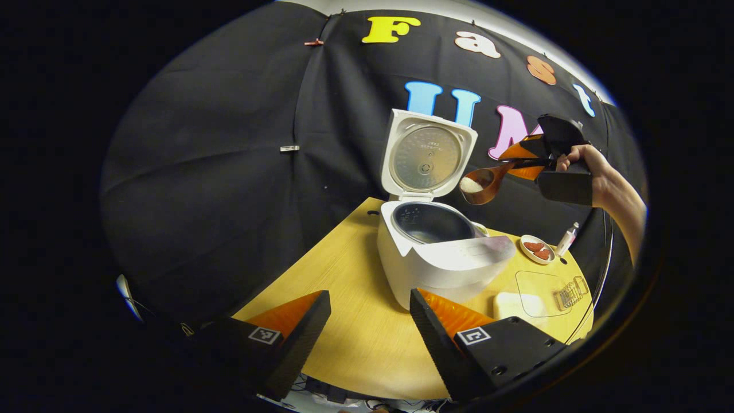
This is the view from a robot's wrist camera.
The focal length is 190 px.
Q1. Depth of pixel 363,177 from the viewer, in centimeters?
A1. 87

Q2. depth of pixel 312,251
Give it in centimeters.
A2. 48

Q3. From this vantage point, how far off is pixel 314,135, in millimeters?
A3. 781

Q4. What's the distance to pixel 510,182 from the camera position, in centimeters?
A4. 64

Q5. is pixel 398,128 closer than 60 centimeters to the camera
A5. Yes

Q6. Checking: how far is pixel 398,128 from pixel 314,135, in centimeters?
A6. 56

